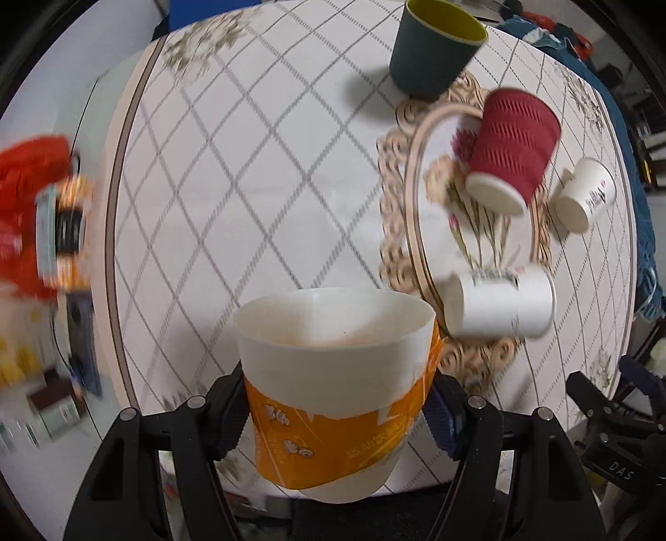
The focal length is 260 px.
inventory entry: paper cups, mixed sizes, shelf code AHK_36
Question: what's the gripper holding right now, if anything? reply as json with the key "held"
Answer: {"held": "white paper cup with an orange band"}

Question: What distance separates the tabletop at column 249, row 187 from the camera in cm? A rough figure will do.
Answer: 21

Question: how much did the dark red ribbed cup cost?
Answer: i can't tell what the dark red cup cost from a photo.

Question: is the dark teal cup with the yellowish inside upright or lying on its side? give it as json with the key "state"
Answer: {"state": "upright"}

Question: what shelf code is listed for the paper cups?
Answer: the shelf code listed for the paper cups is AHK_36.

